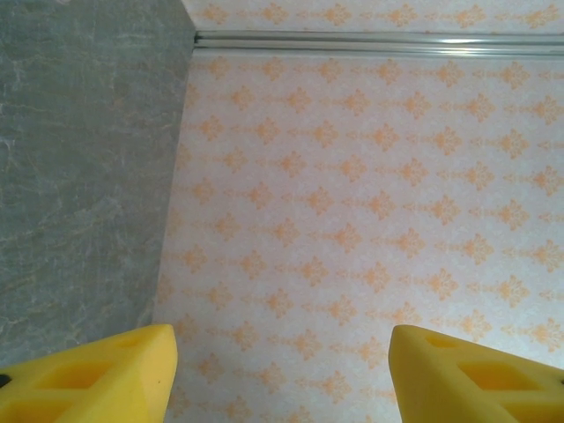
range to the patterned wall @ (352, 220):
69.4cm
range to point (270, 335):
68.0cm
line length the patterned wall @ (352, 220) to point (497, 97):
38.5cm
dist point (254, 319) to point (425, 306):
33.0cm
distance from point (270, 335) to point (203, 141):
43.0cm
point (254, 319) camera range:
68.8cm
